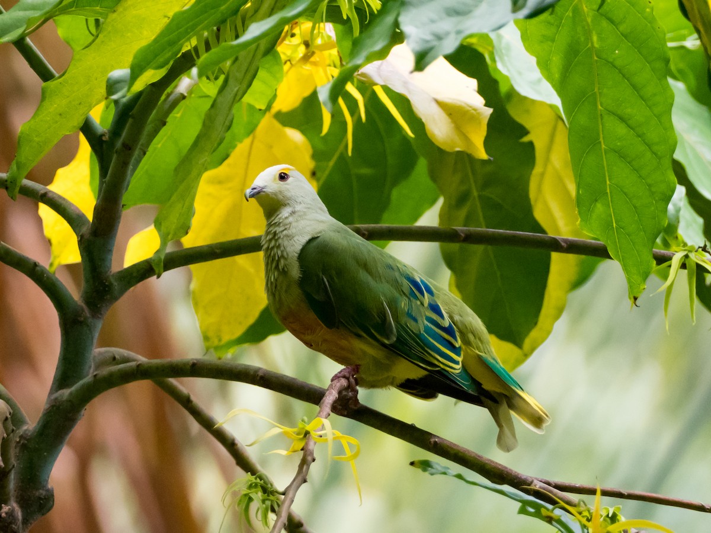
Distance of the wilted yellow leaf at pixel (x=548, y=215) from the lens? 69.4cm
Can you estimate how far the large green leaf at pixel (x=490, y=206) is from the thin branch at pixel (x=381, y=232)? 15.0cm
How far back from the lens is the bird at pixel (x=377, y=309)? 56.6cm
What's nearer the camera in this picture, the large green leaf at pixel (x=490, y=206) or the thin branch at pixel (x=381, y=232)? The thin branch
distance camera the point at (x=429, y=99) 57.0cm
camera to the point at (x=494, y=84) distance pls 67.1cm
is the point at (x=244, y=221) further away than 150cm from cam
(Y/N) N
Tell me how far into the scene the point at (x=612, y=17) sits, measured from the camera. 46.2cm
